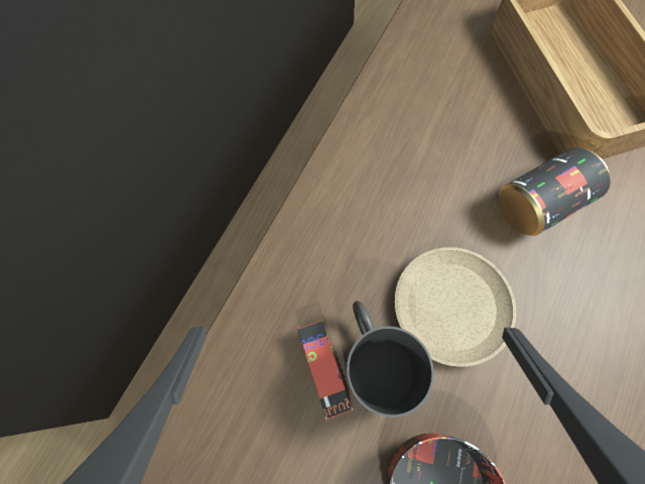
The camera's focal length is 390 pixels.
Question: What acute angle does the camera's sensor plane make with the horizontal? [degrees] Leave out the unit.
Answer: 19

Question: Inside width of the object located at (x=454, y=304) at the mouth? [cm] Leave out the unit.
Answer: 13.9

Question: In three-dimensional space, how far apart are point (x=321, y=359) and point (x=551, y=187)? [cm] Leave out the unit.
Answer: 33.9

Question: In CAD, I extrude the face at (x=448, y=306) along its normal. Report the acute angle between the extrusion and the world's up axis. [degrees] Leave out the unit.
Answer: 0

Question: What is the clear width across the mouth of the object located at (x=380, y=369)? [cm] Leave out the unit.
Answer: 8.0

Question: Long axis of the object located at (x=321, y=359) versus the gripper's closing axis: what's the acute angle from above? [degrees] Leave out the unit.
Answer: 71

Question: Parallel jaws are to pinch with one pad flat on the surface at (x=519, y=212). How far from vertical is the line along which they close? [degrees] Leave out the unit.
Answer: 90

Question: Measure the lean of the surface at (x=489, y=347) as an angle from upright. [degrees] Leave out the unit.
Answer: 48

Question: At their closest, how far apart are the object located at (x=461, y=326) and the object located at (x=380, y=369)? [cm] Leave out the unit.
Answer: 0.8

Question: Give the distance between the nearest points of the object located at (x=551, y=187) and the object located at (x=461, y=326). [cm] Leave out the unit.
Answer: 5.9

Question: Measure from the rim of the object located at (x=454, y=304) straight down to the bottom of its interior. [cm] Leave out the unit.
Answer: 1.4

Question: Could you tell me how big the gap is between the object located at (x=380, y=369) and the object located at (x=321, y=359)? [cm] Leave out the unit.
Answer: 0.5

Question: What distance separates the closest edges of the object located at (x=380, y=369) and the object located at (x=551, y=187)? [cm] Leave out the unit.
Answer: 21.2

